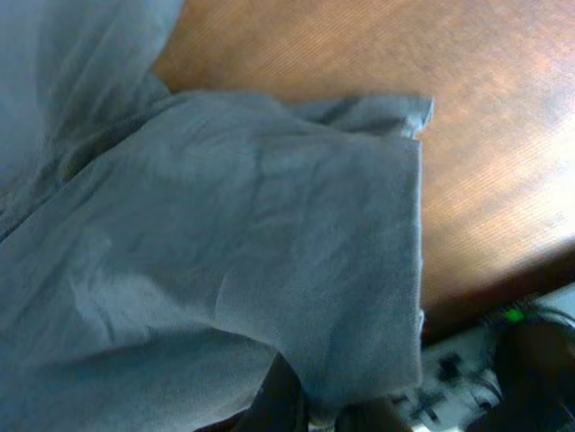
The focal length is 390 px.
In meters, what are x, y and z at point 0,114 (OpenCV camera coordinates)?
(-0.247, -0.088, 0.356)

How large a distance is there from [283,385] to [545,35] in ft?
0.922

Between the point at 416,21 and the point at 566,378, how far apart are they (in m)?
0.232

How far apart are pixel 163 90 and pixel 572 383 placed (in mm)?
335

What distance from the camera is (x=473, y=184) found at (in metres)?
0.272

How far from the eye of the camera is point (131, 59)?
0.323 metres

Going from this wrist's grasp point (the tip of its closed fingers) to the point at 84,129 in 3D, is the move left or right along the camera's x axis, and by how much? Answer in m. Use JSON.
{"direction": "left", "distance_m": 0.185}

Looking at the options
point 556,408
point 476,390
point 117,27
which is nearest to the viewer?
point 556,408

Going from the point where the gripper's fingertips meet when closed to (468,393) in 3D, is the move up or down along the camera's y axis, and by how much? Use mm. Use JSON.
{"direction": "down", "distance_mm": 95}

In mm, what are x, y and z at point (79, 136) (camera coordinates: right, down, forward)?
(-183, -71, 359)

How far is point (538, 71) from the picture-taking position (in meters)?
0.243

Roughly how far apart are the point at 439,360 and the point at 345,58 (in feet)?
0.763

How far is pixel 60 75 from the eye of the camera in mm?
333

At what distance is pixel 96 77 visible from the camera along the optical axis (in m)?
0.332

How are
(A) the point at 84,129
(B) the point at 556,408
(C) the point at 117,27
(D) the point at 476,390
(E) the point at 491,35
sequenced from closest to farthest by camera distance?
(B) the point at 556,408 → (E) the point at 491,35 → (D) the point at 476,390 → (C) the point at 117,27 → (A) the point at 84,129

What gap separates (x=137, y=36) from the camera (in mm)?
318

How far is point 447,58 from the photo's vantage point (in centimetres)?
26.0

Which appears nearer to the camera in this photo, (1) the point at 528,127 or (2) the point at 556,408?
(2) the point at 556,408

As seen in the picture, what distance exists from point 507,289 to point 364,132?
0.524ft

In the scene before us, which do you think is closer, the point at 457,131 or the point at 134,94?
the point at 457,131

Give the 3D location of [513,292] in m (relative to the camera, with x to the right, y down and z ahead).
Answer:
(0.170, 0.057, 0.279)

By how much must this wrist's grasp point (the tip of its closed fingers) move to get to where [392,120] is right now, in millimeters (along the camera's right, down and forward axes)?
(69, -104, 184)

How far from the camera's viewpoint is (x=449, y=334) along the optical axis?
301 mm

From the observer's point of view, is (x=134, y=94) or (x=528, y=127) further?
(x=134, y=94)

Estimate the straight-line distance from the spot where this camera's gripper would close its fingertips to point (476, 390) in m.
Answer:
0.239

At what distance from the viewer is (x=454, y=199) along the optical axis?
0.278 m
